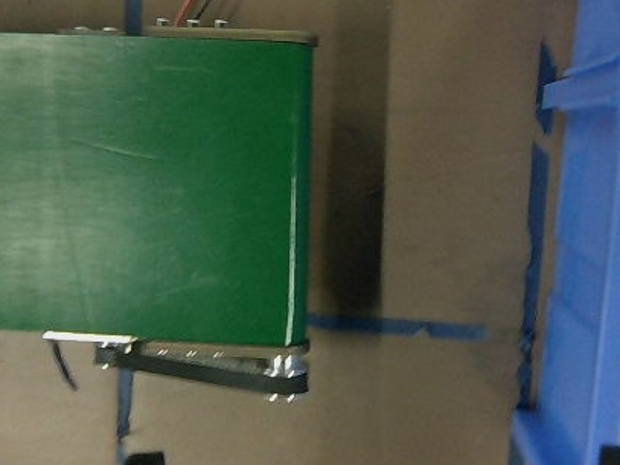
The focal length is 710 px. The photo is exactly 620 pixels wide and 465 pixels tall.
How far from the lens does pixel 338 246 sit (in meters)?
0.416

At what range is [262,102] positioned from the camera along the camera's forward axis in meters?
0.342

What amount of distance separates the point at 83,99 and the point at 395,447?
10.49 inches

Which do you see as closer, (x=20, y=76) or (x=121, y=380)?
(x=20, y=76)

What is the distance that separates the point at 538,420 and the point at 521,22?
0.733 feet

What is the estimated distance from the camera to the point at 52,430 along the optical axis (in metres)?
0.452

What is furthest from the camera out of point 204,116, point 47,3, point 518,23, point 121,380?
point 121,380

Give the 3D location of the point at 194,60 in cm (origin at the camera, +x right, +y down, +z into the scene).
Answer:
(-5.6, -8.3, 34.1)

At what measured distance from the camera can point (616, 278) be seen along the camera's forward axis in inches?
10.53

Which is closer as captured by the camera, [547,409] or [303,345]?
[303,345]

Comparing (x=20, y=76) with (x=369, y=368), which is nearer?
(x=20, y=76)

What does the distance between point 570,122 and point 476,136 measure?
0.168ft

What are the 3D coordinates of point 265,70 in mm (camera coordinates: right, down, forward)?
(-21, -78, 339)

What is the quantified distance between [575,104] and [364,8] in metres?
0.138

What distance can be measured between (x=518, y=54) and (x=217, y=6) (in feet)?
0.568

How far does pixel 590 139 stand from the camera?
32.7 cm

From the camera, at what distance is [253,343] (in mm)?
353

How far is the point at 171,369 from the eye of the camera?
0.374 meters

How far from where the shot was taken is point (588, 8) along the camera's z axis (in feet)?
1.146

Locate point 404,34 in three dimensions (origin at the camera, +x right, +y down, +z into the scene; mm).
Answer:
(53, -112, 396)

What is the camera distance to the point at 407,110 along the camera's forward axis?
0.402 m

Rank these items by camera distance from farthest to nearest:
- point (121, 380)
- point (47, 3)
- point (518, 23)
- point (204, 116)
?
point (121, 380)
point (47, 3)
point (518, 23)
point (204, 116)

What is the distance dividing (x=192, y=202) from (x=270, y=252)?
4.6cm
